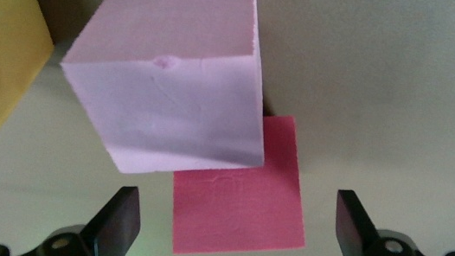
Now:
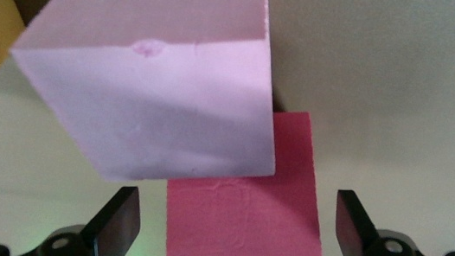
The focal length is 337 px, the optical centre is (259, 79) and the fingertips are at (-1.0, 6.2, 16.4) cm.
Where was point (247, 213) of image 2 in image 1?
[241, 201]
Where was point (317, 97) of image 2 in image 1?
[303, 104]
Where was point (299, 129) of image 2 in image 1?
[285, 130]
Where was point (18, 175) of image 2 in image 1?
[35, 174]
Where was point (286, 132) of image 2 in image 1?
[274, 132]
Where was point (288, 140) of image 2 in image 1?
[275, 139]
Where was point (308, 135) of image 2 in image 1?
[293, 135]
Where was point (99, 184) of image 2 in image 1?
[109, 180]
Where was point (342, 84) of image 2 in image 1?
[324, 92]
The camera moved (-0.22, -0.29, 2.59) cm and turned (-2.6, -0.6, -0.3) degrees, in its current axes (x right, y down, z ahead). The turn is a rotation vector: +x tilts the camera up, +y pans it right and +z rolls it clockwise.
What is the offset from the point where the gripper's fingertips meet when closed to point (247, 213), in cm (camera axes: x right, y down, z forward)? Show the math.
In image 1: (241, 201)
Lens distortion: small
Corrected for the turn = (241, 201) rotated by (2.6, 0.6, 0.3) degrees = (244, 184)
Disparity in y = 184 − 213 = -29 px
Pixels from centre = 184 − 79 = 105 px
Depth = (focal length × move down − pixels from centre × move ahead) / disparity = (337 × (-0.29) − 105 × 2.59) / (-29) = (-97.73 − 271.95) / (-29) = -369.68 / (-29) = 12.7 cm
Right of the camera = (x − centre x) × depth / focal length = (247 − 259) × 12.7 / 337 = -0.5 cm
Down from the camera = (y − centre y) × depth / focal length = (213 − 79) × 12.7 / 337 = 5.0 cm
Offset = (right, down, depth) − fingertips = (-0.5, 5.0, 12.7) − (-1.0, 6.2, 16.4) = (0.5, -1.2, -3.7) cm
Between the fingers? maybe
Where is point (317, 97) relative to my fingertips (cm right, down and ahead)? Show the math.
In image 1: (303, 104)
Lens distortion: small
Corrected for the turn = (303, 104) rotated by (2.6, 0.6, 0.3) degrees = (306, 89)
Disparity in x = 306 − 317 = -11 px
Pixels from centre = 306 − 259 = 47 px
Depth = (focal length × move right − pixels from centre × move ahead) / disparity = (337 × (-0.22) − 47 × 2.59) / (-11) = (-74.14 − 121.73) / (-11) = -195.87 / (-11) = 17.8 cm
Right of the camera = (x − centre x) × depth / focal length = (317 − 259) × 17.8 / 337 = 3.1 cm
Down from the camera = (y − centre y) × depth / focal length = (97 − 79) × 17.8 / 337 = 1.0 cm
Offset = (right, down, depth) − fingertips = (3.1, 1.0, 17.8) − (-1.0, 6.2, 16.4) = (4.1, -5.2, 1.4) cm
Between the fingers? no
